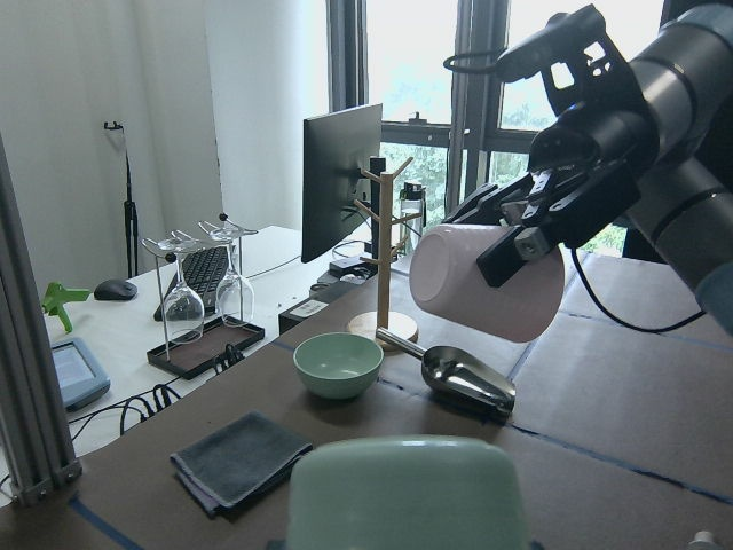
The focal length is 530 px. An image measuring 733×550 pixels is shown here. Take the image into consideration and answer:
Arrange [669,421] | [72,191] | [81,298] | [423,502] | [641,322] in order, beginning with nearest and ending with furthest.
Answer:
[423,502] < [669,421] < [641,322] < [81,298] < [72,191]

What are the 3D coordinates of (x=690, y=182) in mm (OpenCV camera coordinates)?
(267, -79, 439)

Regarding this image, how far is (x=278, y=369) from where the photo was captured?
2.834 ft

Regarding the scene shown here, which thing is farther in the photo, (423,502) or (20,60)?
(20,60)

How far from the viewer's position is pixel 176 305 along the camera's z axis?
1.029 meters

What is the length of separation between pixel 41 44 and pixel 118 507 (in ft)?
7.938

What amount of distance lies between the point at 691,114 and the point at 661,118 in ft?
0.123

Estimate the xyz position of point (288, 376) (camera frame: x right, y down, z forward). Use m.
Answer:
(-0.125, 0.156, 0.846)

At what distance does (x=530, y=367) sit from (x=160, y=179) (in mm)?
2200

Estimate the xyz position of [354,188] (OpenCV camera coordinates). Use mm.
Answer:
(-33, -236, 1400)

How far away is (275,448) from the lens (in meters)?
0.667

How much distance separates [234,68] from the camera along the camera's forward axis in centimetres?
238.9

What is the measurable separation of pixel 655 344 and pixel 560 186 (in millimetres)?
729

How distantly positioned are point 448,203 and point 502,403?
85.3 centimetres

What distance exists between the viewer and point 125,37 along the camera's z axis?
227.7 centimetres

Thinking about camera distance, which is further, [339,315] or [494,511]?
[339,315]

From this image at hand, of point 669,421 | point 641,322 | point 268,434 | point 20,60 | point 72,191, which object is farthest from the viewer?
point 72,191

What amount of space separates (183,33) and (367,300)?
5.702ft

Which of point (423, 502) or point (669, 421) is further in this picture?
point (669, 421)

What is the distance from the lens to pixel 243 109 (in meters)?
2.488

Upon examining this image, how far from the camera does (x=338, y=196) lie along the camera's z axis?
130.7 cm

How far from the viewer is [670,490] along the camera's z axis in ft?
2.041

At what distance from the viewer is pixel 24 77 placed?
2272mm
